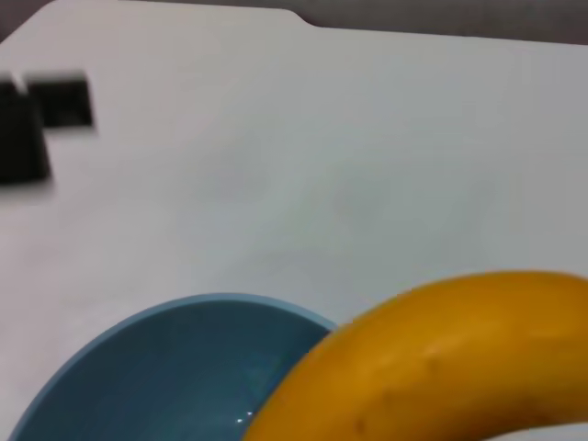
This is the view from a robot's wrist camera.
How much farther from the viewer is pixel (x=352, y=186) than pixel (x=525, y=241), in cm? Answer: 5
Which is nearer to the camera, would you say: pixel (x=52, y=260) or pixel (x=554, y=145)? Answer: pixel (x=554, y=145)
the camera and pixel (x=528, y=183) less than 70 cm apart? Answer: yes
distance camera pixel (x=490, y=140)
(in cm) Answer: 36
